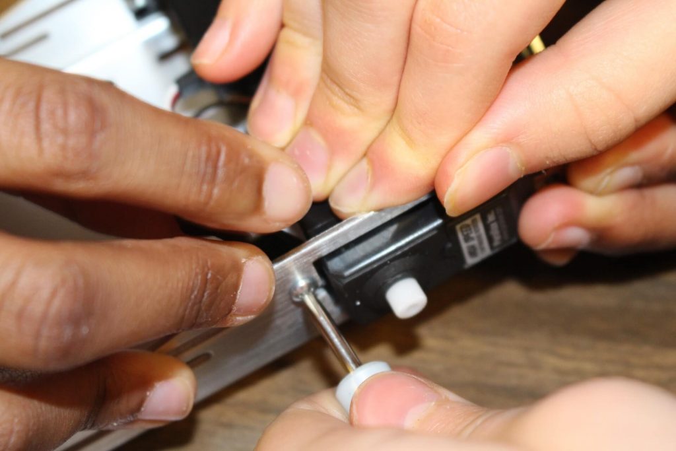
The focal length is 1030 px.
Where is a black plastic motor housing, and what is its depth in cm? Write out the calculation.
Location: (414, 249)
Edge pixels: (325, 277), (532, 190)
Apparent size = sqrt((532 - 325)^2 + (277 - 190)^2) = 225 px
True size ≈ 4.3 cm
Depth = focal length * true size / apparent size = 1030 * 4.3 / 225 = 19.7 cm
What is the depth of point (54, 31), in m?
0.234
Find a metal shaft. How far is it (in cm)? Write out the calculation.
Location: (329, 331)
Edge pixels: (303, 290), (355, 369)
Apparent size = sqrt((355 - 303)^2 + (369 - 290)^2) = 95 px
True size ≈ 1.8 cm
Depth = focal length * true size / apparent size = 1030 * 1.8 / 95 = 19.5 cm
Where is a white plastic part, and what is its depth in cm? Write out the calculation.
Location: (357, 381)
Edge pixels: (337, 399), (384, 362)
Apparent size = sqrt((384 - 337)^2 + (399 - 362)^2) = 60 px
True size ≈ 1.1 cm
Depth = focal length * true size / apparent size = 1030 * 1.1 / 60 = 18.9 cm
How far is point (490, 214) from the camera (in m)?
0.203
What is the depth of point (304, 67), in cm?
21.2
